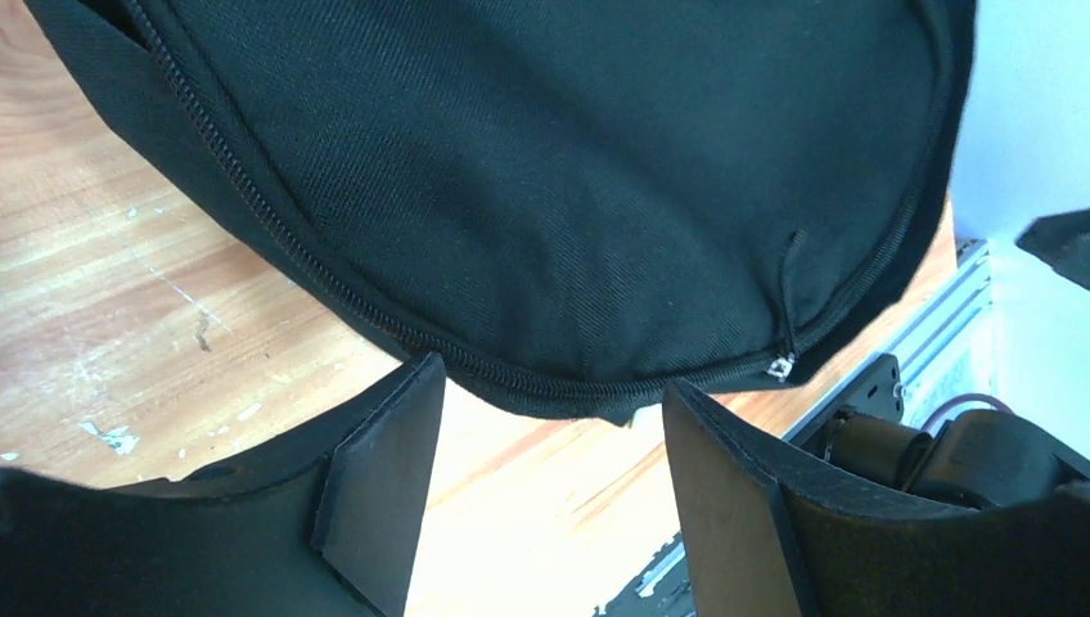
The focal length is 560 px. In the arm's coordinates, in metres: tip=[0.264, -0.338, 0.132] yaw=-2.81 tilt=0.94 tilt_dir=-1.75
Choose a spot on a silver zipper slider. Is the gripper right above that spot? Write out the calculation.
Silver zipper slider: at (782, 366)
Where the gripper would land: (527, 374)
Error right in the picture ≈ 0.094 m
Error up in the picture ≈ -0.004 m
Picture right, in the arm's axes = (cos(yaw), sin(yaw)) = (cos(-2.81), sin(-2.81)) = (-0.946, -0.326)
Picture up, in the arm's axes = (-sin(yaw), cos(yaw)) = (0.326, -0.946)
Move = error right × picture right + error up × picture up = 0.094 × (-0.946, -0.326) + (-0.004) × (0.326, -0.946) = (-0.090, -0.027) m
Goal = tip + move = (0.264, -0.338) + (-0.090, -0.027) = (0.174, -0.365) m
Length of the move = √((-0.090)² + (-0.027)²) = 0.094 m
Lined up (within 0.02 m)? 0.094 ≥ 0.02, so no
